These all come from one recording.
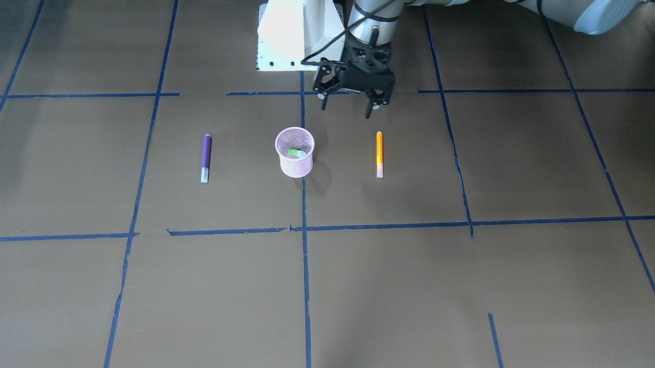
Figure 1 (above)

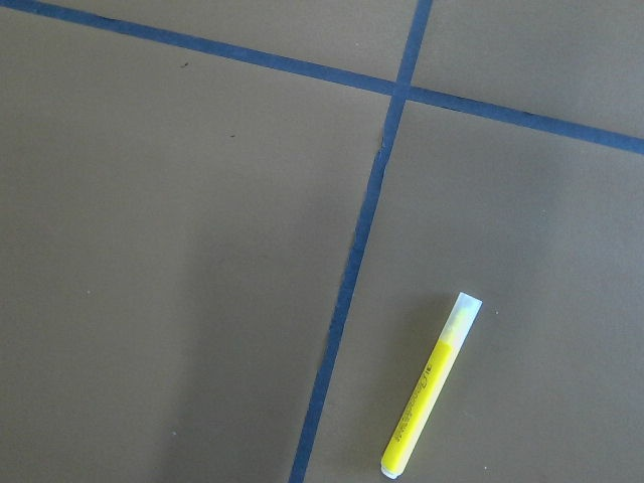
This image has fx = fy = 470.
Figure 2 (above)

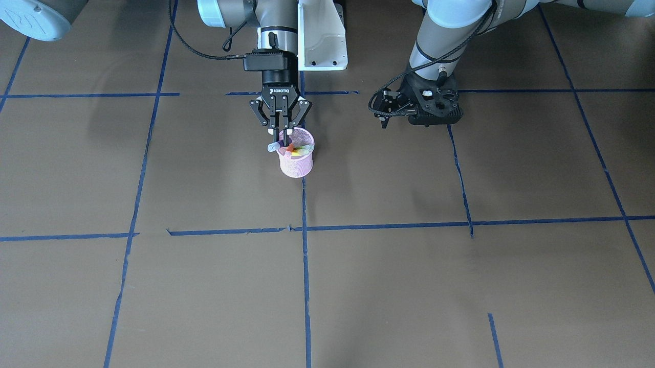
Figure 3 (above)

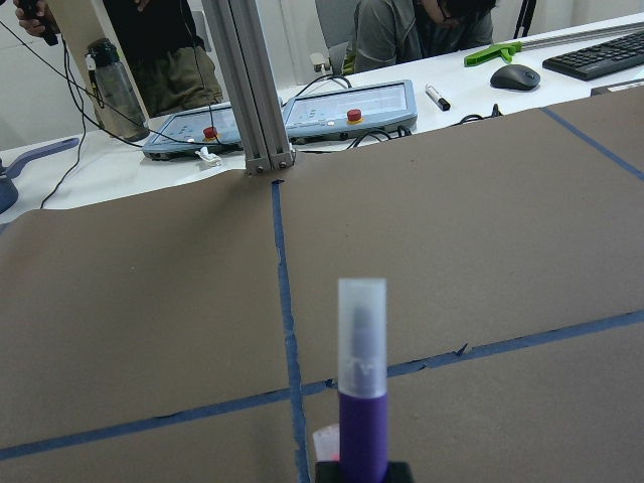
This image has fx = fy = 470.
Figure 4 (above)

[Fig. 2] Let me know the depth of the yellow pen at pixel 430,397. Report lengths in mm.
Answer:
312
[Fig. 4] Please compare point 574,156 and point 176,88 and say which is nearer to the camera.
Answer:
point 574,156
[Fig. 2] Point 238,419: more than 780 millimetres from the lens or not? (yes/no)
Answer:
No
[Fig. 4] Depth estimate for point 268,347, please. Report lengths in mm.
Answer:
396
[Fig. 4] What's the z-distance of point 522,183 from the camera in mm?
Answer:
532
